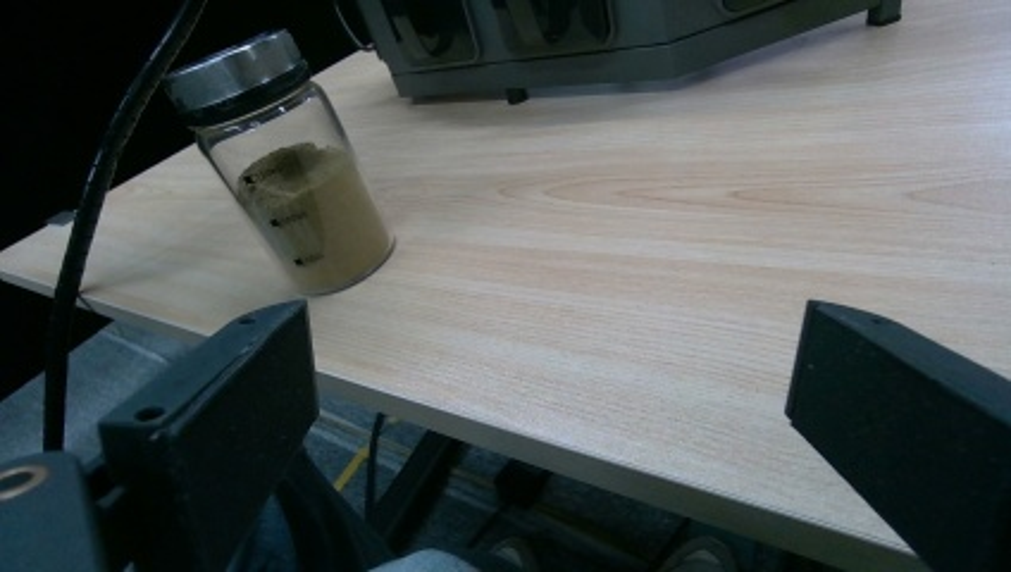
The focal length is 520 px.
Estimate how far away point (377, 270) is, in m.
0.220
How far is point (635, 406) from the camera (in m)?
0.129
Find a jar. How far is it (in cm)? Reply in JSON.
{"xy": [251, 101], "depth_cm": 17.2}
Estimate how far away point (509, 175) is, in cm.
25.8
